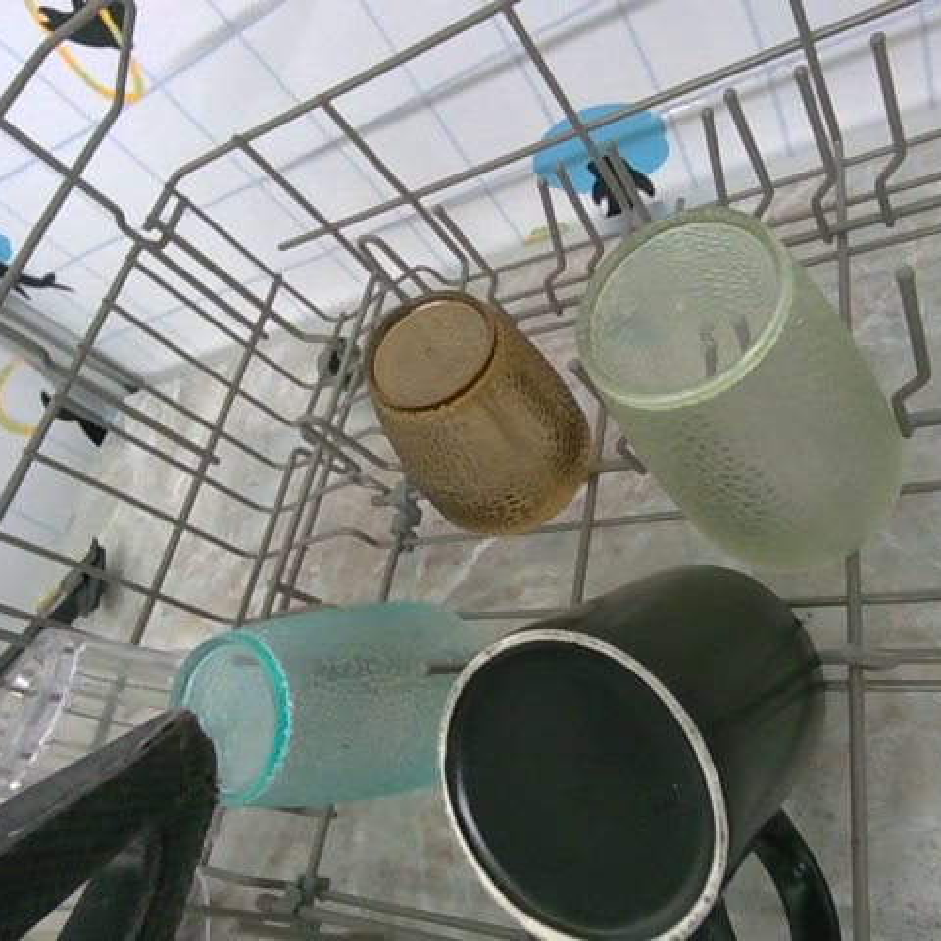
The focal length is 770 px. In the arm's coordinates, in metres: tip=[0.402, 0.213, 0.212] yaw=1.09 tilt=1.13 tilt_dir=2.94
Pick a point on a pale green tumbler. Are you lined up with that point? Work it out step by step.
Pale green tumbler: pixel (743, 393)
Where the gripper would land, going straight down: (900, 896)
Gap right in the picture ≈ 0.013 m (measured parallel to the ground, though from here the point appears left of the landing spot)
Gap up in the picture ≈ 0.094 m
Picture right, in the arm's axes = (cos(yaw), sin(yaw)) = (cos(1.09), sin(1.09)) = (0.462, 0.887)
Picture up, in the arm's axes = (-sin(yaw), cos(yaw)) = (-0.887, 0.462)
Move = gap right * picture right + gap up * picture up = 0.013 * (0.462, 0.887) + 0.094 * (-0.887, 0.462) = (-0.077, 0.055) m
Target = tip + move = (0.402, 0.213) + (-0.077, 0.055) = (0.325, 0.268) m
Distance to move = sqrt((-0.077)^2 + 0.055^2) = 0.095 m
Lined up (within 0.02 m)? 0.095 >= 0.02, so no
